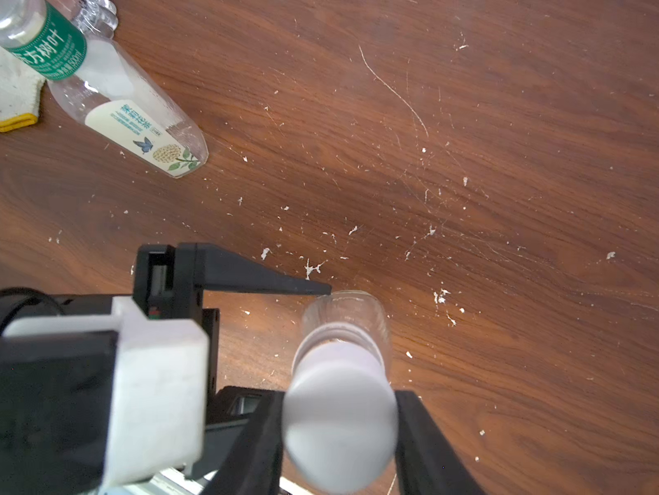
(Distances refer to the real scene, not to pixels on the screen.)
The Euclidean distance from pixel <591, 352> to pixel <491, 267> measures 13 cm.
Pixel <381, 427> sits 9 cm from the camera.
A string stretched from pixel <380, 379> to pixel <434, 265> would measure 25 cm.
